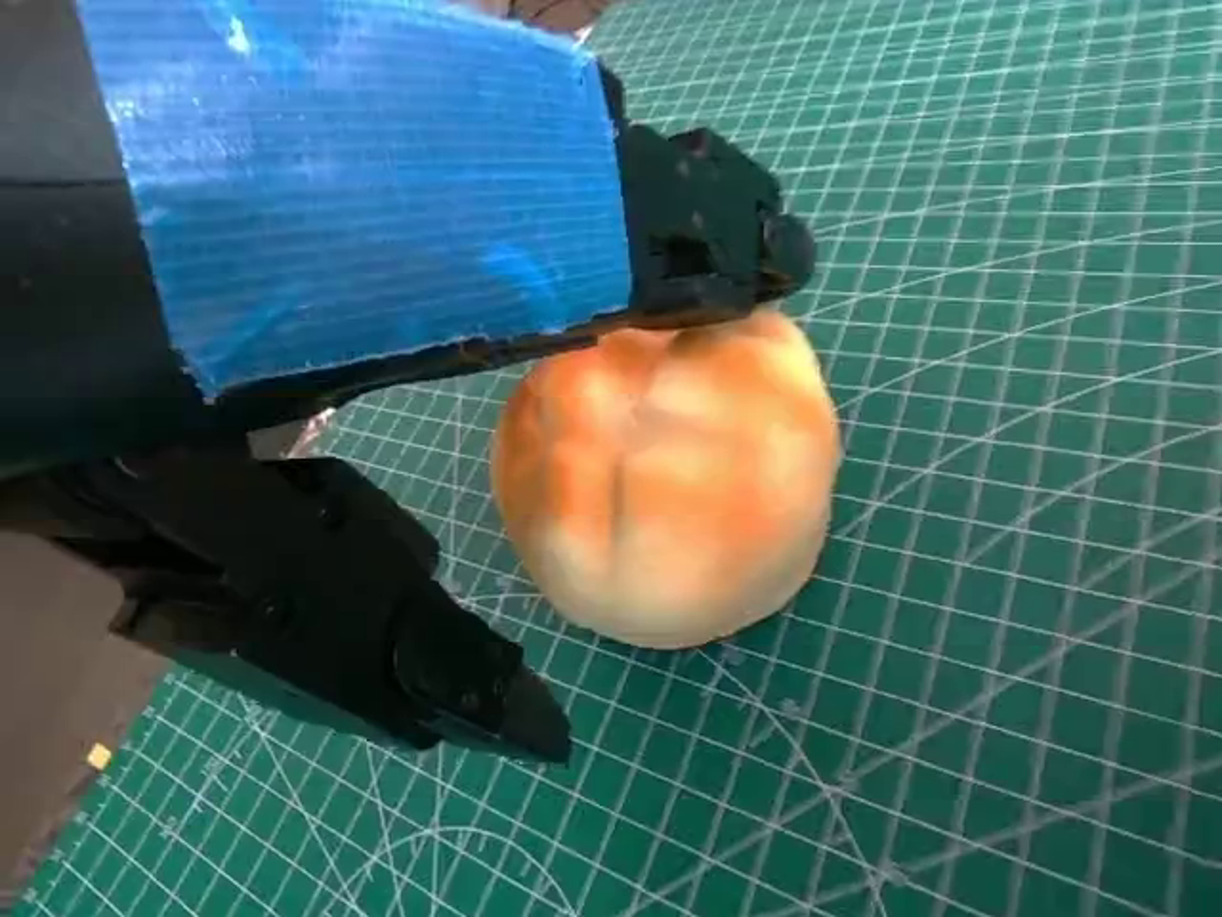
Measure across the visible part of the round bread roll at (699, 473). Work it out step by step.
Real span ≈ 6.6 cm
Opposite edges: (511, 540), (839, 424)
Span in pixels = √((839 - 511)² + (540 - 424)²) = 348 px
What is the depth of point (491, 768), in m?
0.159
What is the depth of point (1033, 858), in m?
0.116
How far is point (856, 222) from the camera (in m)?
0.203
